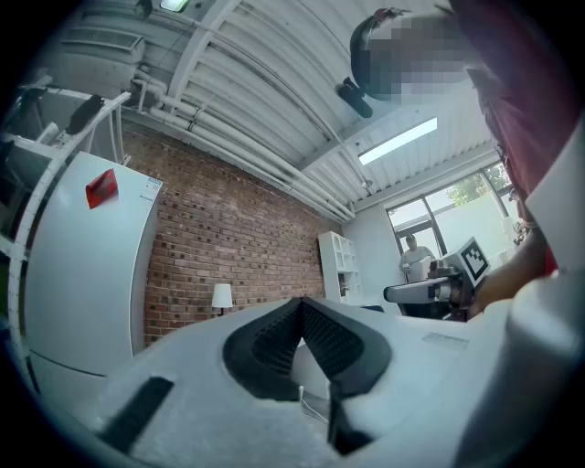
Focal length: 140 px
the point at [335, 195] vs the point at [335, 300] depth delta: 3.5 feet
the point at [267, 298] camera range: 4.5 feet
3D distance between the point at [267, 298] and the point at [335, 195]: 8.1 feet
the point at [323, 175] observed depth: 7.8 feet
